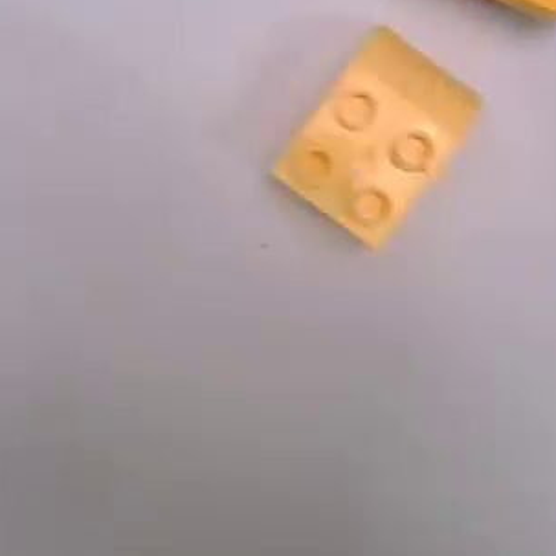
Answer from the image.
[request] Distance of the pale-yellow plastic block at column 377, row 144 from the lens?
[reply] 16.6cm
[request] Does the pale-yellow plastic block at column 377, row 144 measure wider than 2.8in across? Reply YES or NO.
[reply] NO
